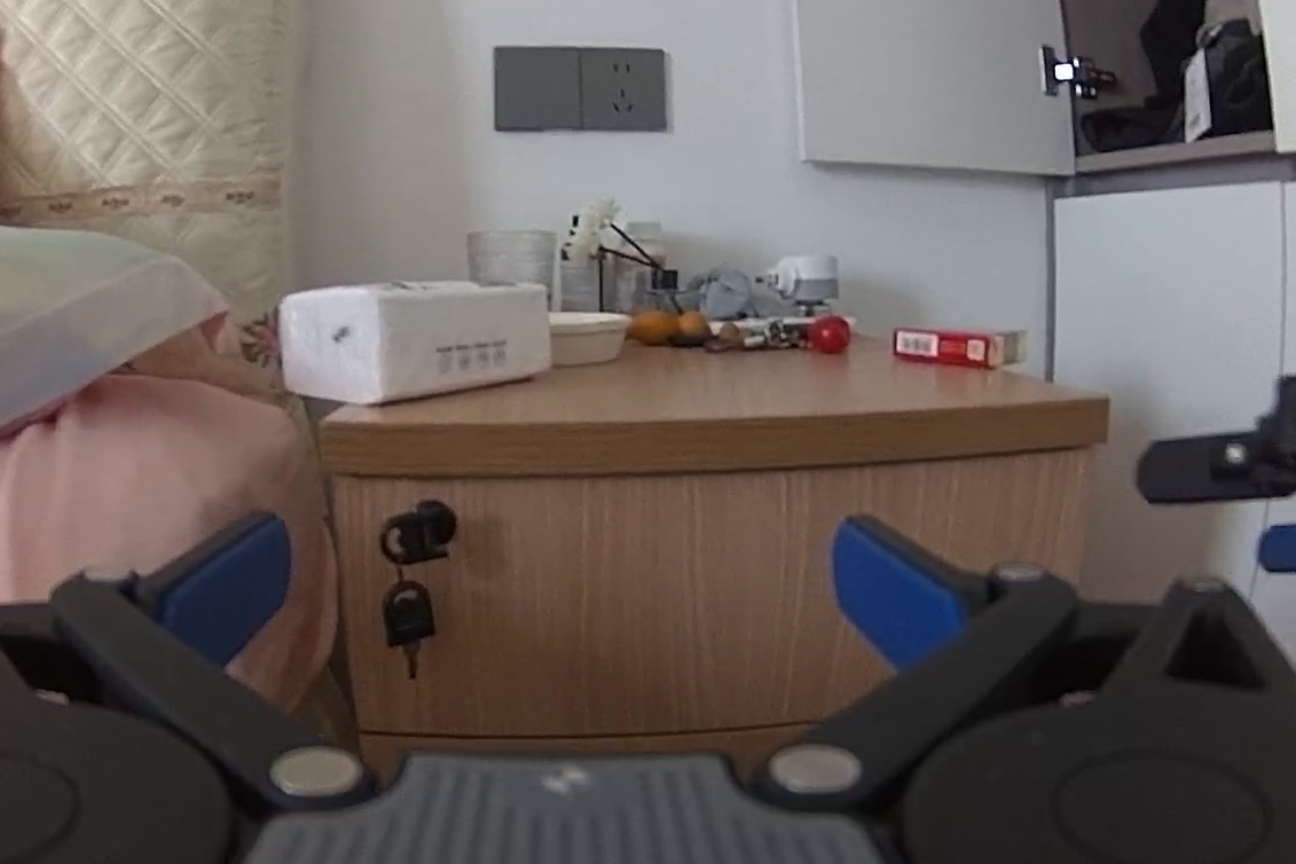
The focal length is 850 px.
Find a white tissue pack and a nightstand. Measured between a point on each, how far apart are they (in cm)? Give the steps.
White tissue pack: at (353, 344), depth ≈ 43.0 cm
Nightstand: at (634, 588), depth ≈ 40.0 cm
Offset across the image ≈ 18.6 cm
Depth offset = 43.0 - 40.0 = 3.0 cm
Distance = sqrt(offset across the image^2 + depth offset^2) = sqrt(18.6^2 + 3.0^2) = 18.8 cm
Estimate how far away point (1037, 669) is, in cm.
7.7
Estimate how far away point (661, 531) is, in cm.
39.8
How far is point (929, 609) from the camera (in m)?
0.106
